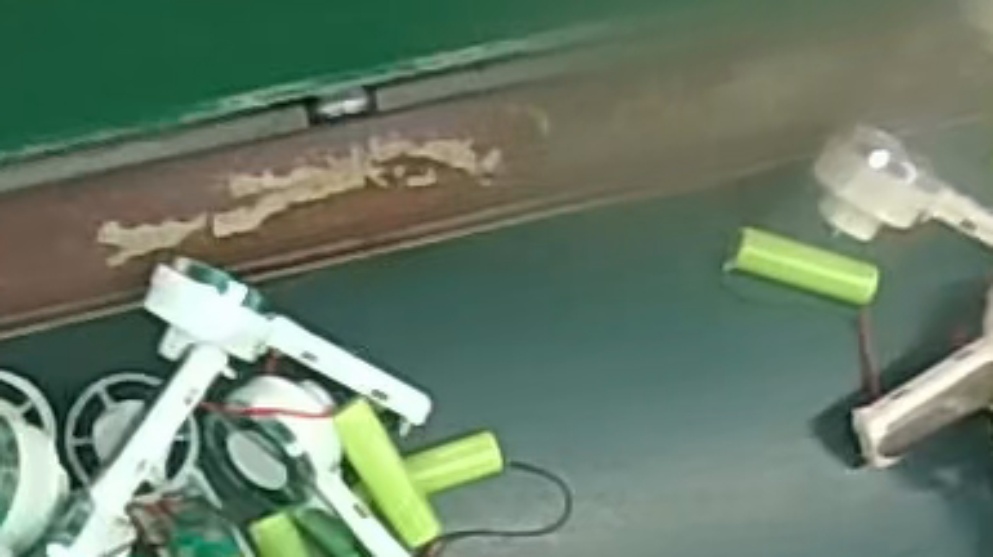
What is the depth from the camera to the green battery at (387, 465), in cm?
45.4
